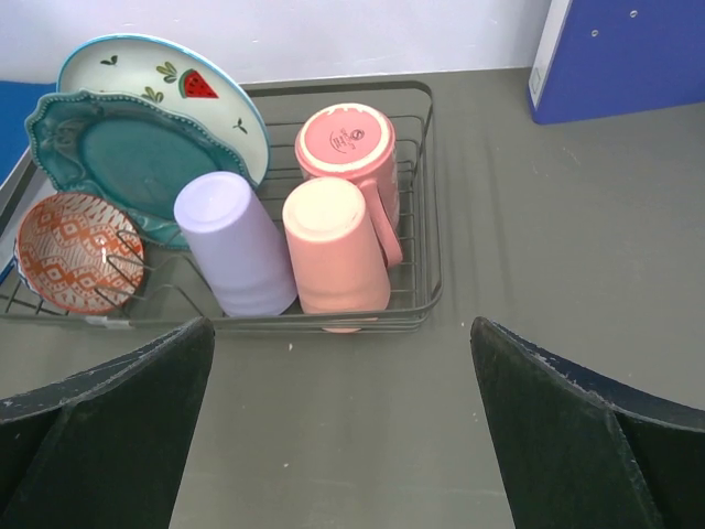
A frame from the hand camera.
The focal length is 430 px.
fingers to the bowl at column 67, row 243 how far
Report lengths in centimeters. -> ~37.3 centimeters
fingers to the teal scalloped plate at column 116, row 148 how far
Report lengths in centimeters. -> ~33.6 centimeters
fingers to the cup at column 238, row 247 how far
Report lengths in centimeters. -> ~20.2 centimeters
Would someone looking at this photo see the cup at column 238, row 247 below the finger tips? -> no
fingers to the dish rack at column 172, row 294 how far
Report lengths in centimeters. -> ~37.1 centimeters
